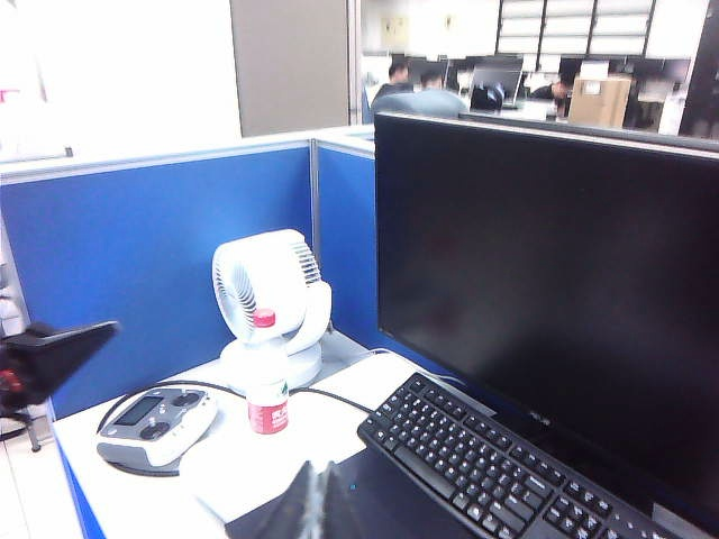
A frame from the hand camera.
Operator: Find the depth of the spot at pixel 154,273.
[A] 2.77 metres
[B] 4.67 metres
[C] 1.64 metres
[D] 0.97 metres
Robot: [D] 0.97 metres
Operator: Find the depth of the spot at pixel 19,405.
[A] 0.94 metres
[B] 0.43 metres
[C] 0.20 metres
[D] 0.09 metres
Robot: [B] 0.43 metres
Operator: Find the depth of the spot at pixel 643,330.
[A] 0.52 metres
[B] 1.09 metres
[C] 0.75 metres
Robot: [A] 0.52 metres
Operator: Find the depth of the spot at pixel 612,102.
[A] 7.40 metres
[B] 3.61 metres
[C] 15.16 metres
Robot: [B] 3.61 metres
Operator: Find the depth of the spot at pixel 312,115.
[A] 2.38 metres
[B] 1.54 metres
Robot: [A] 2.38 metres
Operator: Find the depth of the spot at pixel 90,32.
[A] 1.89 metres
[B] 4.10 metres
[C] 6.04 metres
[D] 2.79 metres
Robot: [A] 1.89 metres
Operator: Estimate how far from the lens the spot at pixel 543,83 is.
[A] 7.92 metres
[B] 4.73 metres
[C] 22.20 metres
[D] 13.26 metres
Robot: [B] 4.73 metres
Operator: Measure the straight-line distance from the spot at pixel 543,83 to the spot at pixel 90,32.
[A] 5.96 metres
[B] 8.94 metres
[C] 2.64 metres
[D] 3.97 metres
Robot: [D] 3.97 metres
